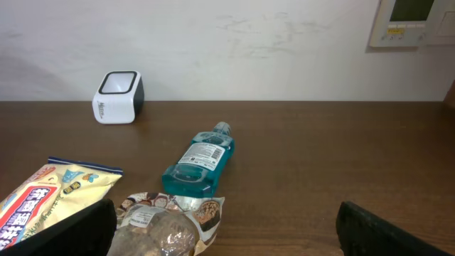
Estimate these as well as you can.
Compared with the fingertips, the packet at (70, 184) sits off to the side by 20.4 cm to the left.
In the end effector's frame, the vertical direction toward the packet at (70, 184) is down.
